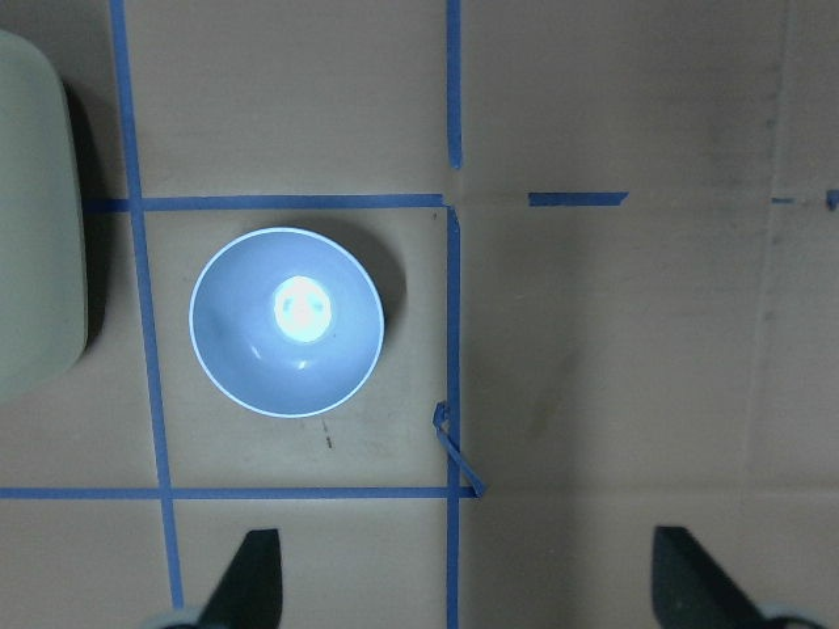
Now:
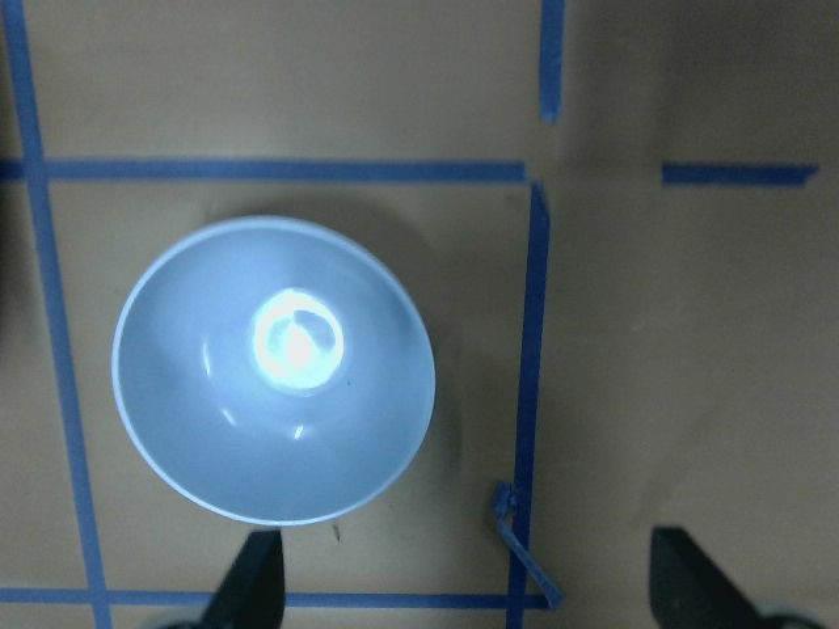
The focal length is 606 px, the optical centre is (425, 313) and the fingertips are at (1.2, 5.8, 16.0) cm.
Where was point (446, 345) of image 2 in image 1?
[397, 310]
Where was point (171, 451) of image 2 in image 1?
[223, 374]
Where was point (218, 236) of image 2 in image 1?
[254, 238]
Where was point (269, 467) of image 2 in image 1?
[283, 385]
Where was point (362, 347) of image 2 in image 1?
[342, 312]
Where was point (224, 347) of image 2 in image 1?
[255, 313]
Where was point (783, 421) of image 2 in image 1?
[623, 359]
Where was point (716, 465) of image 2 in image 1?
[582, 391]
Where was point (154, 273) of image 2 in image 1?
[213, 262]
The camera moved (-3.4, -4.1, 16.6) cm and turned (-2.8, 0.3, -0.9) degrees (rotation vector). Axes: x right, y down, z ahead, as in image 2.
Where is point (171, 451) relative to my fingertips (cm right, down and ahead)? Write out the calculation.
In image 1: (223, 374)
Lens distortion: small
Corrected for the turn = (223, 374) rotated by (2.8, -0.3, 0.9) degrees = (219, 341)
Shift in y = 341 - 451 = -110 px
Pixels from centre = 341 - 313 = 28 px
Depth = (focal length * move down - pixels from centre * move ahead) / shift = (606 * (-4.1) - 28 * 16.6) / (-110) = (-2484.6 - 464.8) / (-110) = -2949.4 / (-110) = 26.8 cm
Right of the camera = (x - centre x) * depth / focal length = (171 - 425) * 26.8 / 606 = -11.2 cm
Down from the camera = (y - centre y) * depth / focal length = (451 - 313) * 26.8 / 606 = 6.1 cm
From the fingertips = (right, down, depth) - fingertips = (-11.2, 6.1, 26.8) - (1.2, 5.8, 16.0) = (-12.4, 0.3, 10.8) cm
Would the fingertips close on that exact spot? no
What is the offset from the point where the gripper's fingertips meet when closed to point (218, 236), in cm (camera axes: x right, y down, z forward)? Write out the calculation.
In image 1: (254, 238)
Lens distortion: small
Corrected for the turn = (254, 238) rotated by (2.8, -0.3, 0.9) degrees = (251, 205)
Shift in x = 251 - 218 = 33 px
Pixels from centre = 251 - 425 = -174 px
Depth = (focal length * move right - pixels from centre * move ahead) / shift = (606 * (-3.4) - (-174) * 16.6) / 33 = (-2060.4 - (-2888.4)) / 33 = 828 / 33 = 25.1 cm
Right of the camera = (x - centre x) * depth / focal length = (218 - 425) * 25.1 / 606 = -8.6 cm
Down from the camera = (y - centre y) * depth / focal length = (236 - 313) * 25.1 / 606 = -3.2 cm
From the fingertips = (right, down, depth) - fingertips = (-8.6, -3.2, 25.1) - (1.2, 5.8, 16.0) = (-9.8, -9.0, 9.1) cm
Would the fingertips close on that exact spot? no
